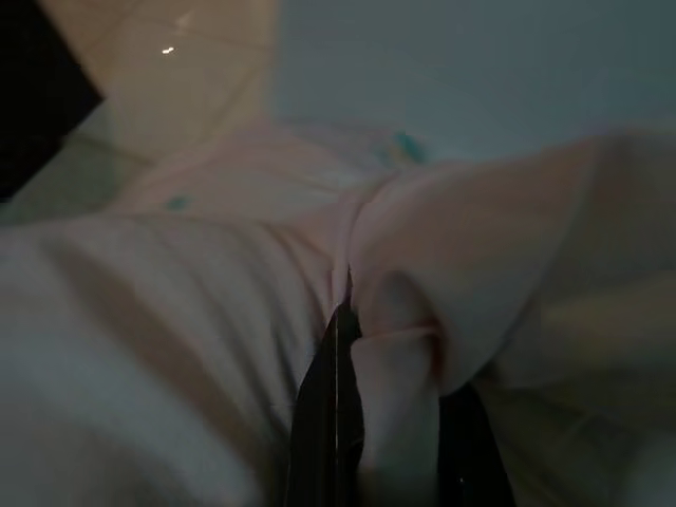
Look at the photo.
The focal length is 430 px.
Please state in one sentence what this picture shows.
The picture shows a dim close-up of pale pinkish fabric bunched around the dark jaws of a gripper.

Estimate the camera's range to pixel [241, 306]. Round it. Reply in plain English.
Maybe 10 centimetres.

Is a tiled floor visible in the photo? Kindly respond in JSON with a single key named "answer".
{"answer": "yes"}

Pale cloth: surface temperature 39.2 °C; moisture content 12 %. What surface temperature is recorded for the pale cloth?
The recorded surface temperature of the pale cloth is 39.2 °C.

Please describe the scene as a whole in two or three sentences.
A pale, pinkish cloth with a few teal marks fills much of the view and is gathered in folds around the dark gripper at the bottom. Behind it are a plain grey-blue surface and a light tiled floor, with a dark object at the upper left. The lighting is dim and parts of the image are blurred.

